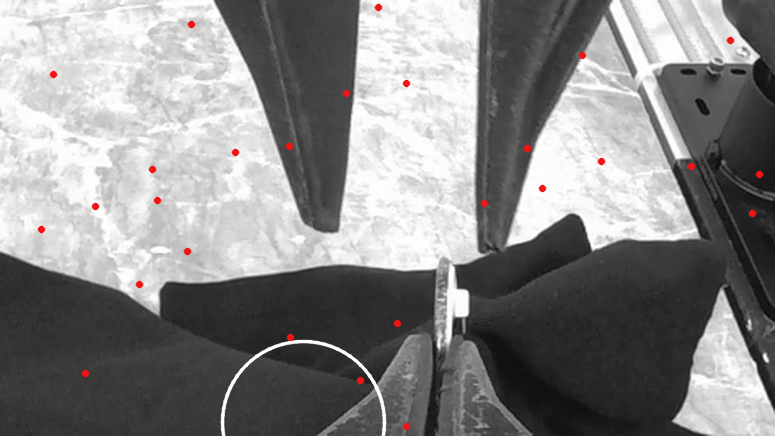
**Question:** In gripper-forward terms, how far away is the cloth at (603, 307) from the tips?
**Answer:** 0.088 m

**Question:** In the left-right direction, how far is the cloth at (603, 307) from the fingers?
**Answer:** 0.057 m right

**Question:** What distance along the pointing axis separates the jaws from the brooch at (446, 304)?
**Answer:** 0.010 m

